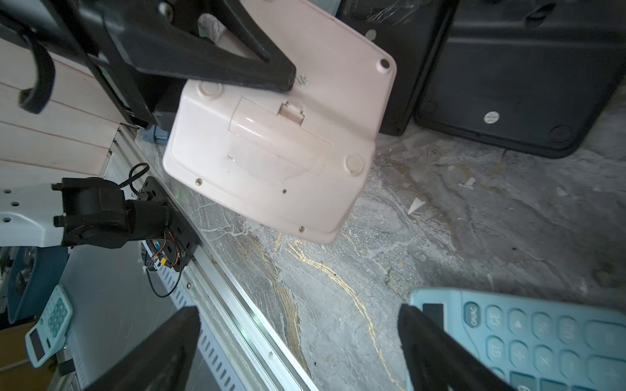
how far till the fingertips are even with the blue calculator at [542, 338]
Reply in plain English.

The axial distance from the jaws to the blue calculator at [542, 338] is 0.038 meters.

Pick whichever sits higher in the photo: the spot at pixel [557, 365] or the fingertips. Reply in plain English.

The fingertips are higher in the photo.

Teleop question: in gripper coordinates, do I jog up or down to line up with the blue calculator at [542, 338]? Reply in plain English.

In the gripper's own frame, pointing straight at the blue calculator at [542, 338] requires the gripper to move down.

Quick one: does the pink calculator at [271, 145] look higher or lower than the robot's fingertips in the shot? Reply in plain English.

In the shot, the pink calculator at [271, 145] appears higher than the robot's fingertips.

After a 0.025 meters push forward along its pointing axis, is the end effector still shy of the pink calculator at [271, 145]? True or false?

True.

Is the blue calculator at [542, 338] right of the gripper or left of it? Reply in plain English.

To grasp the blue calculator at [542, 338], the jaws have to slide right.

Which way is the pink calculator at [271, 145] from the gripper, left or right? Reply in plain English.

With respect to the fingers, the pink calculator at [271, 145] is located on the left.

